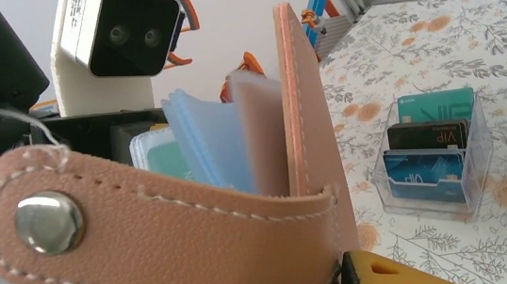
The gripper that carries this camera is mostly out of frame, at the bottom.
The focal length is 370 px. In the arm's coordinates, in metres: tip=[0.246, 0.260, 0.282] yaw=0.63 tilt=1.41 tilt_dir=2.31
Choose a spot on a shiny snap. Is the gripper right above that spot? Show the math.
Shiny snap: at (42, 223)
Where the gripper would land: below the picture
Offset right in the picture ≈ -0.007 m
Offset up in the picture ≈ -0.020 m, after correcting for the viewing angle (in raw pixels, the point is above the landing spot)
Picture right, in the arm's axes = (cos(yaw), sin(yaw)) = (cos(0.63), sin(0.63)) = (0.808, 0.589)
Picture up, in the arm's axes = (-sin(yaw), cos(yaw)) = (-0.589, 0.808)
Move = offset right × picture right + offset up × picture up = -0.007 × (0.808, 0.589) + (-0.020) × (-0.589, 0.808) = (0.006, -0.020) m
Target = tip + move = (0.246, 0.260) + (0.006, -0.020) = (0.252, 0.240) m
Distance to move = √(0.006² + (-0.020)²) = 0.021 m
Lined up (within 0.02 m)? 0.021 ≥ 0.02, so no
